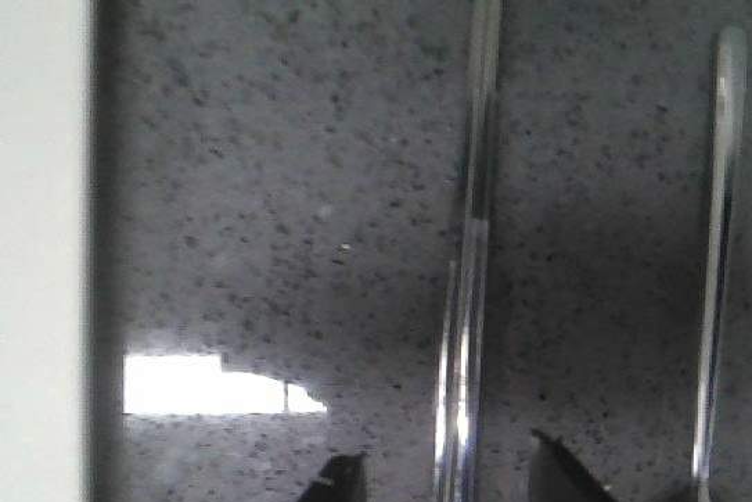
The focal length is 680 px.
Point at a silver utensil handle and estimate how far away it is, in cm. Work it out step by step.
Position in the image: (730, 42)
Edges: (702, 482), (733, 28)
Span in the image = √((733 − 702)² + (482 − 28)²) = 455 px
True span ≈ 13.4 cm
Distance = focal length × true span / span in the image = 680 × 13.4 / 455 = 20.0 cm
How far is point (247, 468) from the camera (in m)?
0.199
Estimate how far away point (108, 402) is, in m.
0.191
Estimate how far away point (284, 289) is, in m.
0.193
